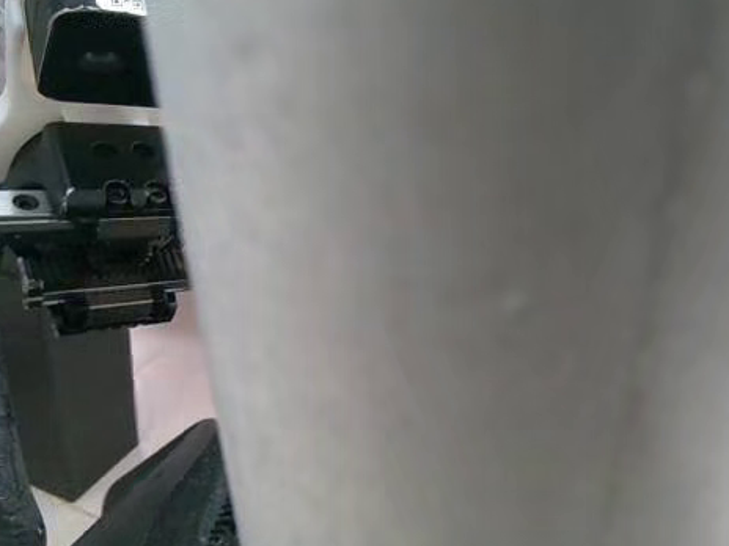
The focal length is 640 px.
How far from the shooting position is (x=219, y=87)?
0.050 m

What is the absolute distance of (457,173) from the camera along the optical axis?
0.150 ft

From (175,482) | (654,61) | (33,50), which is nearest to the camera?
(654,61)

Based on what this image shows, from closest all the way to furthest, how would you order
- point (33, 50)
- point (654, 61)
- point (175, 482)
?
point (654, 61) < point (175, 482) < point (33, 50)

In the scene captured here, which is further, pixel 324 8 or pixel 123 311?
pixel 123 311

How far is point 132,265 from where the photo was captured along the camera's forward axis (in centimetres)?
17.3

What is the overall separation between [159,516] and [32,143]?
13.1cm

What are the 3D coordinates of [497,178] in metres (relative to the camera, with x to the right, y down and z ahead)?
(0.009, -0.006, 0.045)

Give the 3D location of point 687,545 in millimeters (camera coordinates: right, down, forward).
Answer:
(29, 25, 57)

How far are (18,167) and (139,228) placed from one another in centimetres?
3.5

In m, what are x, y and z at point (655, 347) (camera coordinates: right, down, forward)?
(0.022, 0.006, 0.048)

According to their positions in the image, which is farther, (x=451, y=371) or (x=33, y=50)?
(x=33, y=50)

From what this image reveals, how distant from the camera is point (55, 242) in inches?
6.33

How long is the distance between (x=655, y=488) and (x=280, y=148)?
0.137 feet

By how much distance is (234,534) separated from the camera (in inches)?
2.57

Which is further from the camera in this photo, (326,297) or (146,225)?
(146,225)

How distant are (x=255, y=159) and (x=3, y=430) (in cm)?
11.9

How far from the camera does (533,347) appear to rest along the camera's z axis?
49mm

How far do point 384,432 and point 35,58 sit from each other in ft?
0.432

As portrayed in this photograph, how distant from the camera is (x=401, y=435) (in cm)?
5.4

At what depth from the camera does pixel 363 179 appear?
0.156ft

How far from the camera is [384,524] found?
0.058 metres
